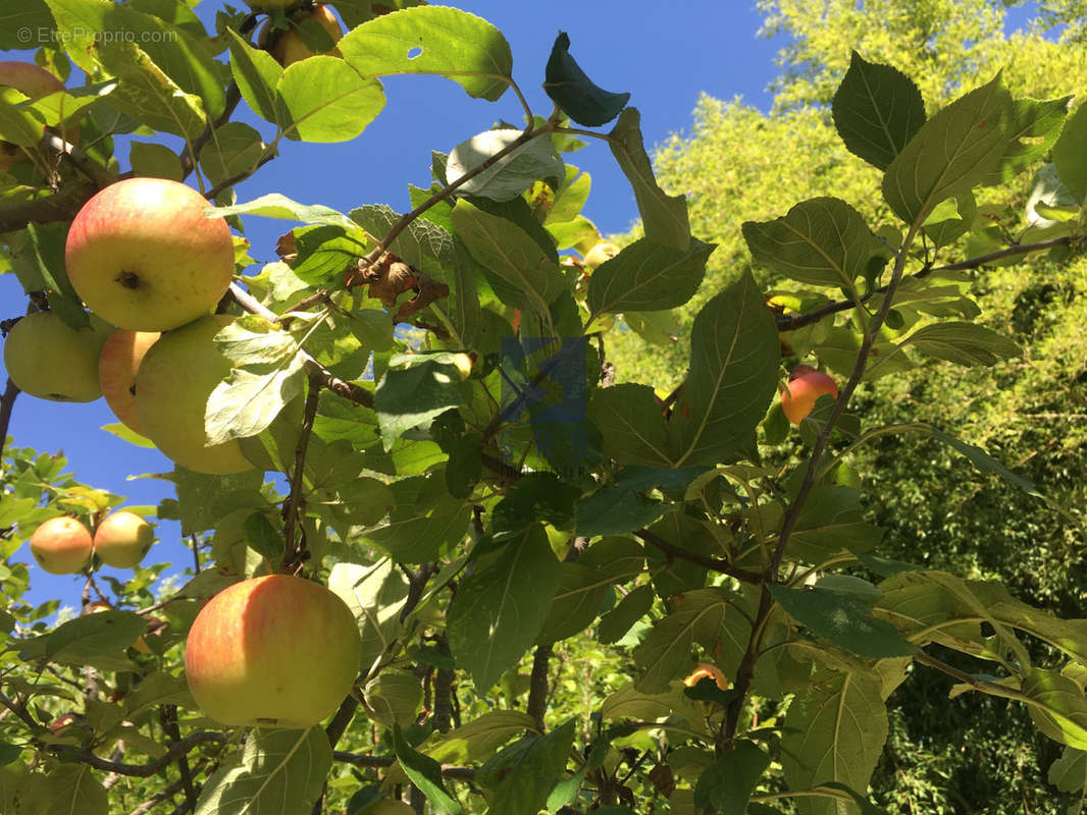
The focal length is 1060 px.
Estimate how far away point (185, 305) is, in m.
0.49
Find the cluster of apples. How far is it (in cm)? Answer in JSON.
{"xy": [82, 544], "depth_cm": 117.9}
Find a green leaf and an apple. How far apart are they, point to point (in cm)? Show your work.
Green leaf: pixel (725, 376), depth ~ 46.3 cm
Apple: pixel (272, 653), depth ~ 46.4 cm
Offset across the image ~ 23.3 cm
Depth offset = 46.4 - 46.3 = 0.1 cm
Distance = sqrt(offset across the image**2 + depth offset**2) = sqrt(23.3**2 + 0.1**2) = 23.3 cm
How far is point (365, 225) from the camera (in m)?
0.47
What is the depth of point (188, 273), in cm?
47.9
